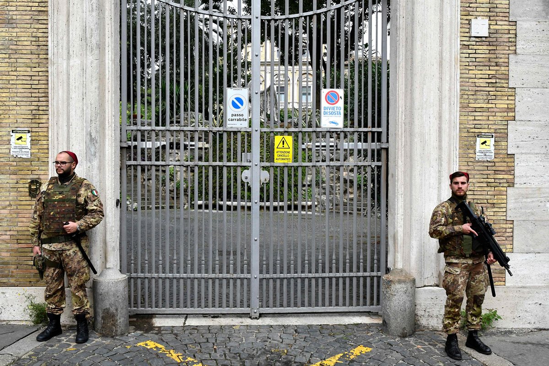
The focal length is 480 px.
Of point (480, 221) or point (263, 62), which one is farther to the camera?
point (263, 62)

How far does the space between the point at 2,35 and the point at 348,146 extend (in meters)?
4.17

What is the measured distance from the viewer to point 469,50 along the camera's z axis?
5574 mm

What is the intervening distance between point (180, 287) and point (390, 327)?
8.14 feet

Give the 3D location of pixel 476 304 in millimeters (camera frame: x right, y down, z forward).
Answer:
(2056, 1232, 4867)

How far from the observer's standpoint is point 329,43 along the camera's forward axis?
18.7ft

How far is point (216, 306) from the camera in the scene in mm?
5812

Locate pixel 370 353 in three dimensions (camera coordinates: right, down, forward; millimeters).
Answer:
(966, 1709, 4793)

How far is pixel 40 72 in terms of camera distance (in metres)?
5.43

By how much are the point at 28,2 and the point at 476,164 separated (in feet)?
17.9

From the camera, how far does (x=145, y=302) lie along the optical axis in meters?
5.69

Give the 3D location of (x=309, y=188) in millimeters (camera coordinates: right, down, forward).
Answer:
(445, 72, 6004)

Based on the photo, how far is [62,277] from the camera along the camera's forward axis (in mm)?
5082

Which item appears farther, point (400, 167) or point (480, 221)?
point (400, 167)

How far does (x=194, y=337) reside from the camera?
16.9 feet

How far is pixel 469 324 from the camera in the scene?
16.1 feet

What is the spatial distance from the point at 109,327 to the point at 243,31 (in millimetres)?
3770

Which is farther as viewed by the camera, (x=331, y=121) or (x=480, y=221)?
(x=331, y=121)

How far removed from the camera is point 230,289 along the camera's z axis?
5832 mm

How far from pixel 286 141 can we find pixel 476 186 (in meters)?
2.30

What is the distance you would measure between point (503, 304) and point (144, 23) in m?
5.30
